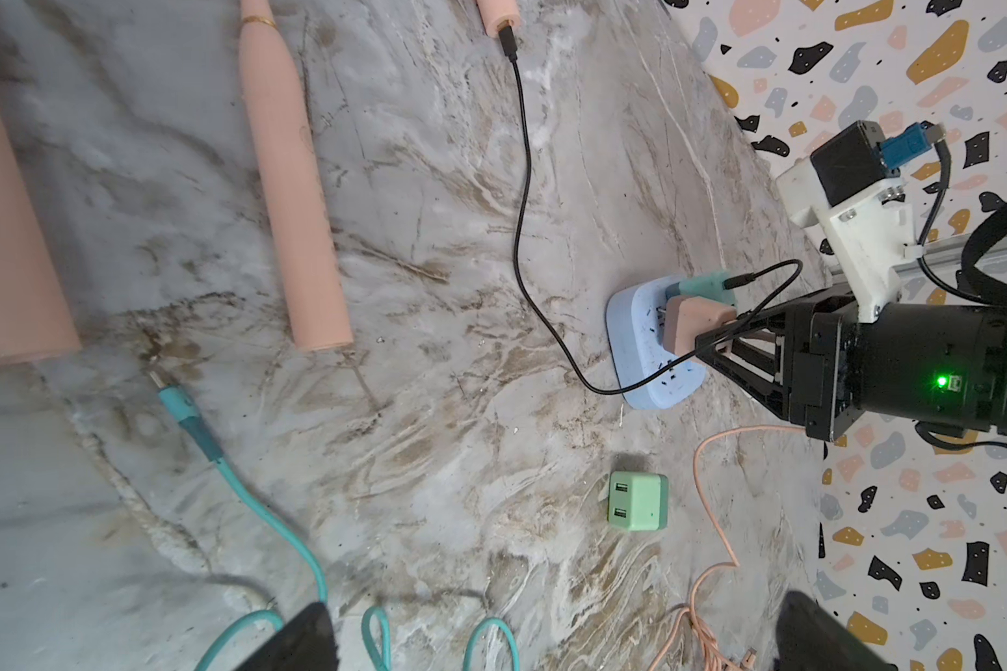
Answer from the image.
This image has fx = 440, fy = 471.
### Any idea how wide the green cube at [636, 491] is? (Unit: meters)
0.048 meters.

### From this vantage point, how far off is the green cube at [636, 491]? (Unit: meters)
0.332 meters.

